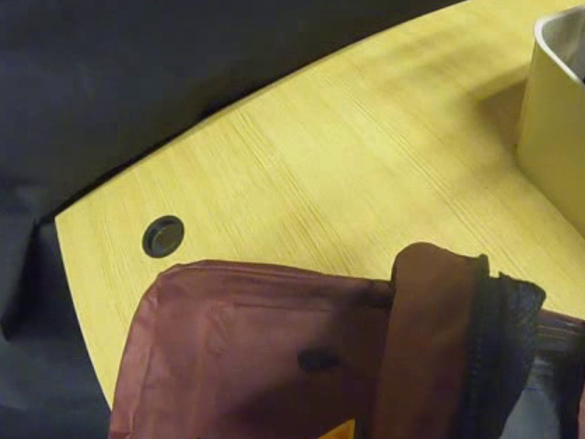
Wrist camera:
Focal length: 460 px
Need the closer of the spot at (518, 184) and the spot at (70, 232) to the camera.
spot at (518, 184)
Tell me the distance from the viewpoint to the spot at (573, 383). Use meters. No need to be exact. Just the number.
0.30
How far is the spot at (296, 52) from me, looking through this camera, in meters? No need to be exact. Just the number.
0.55
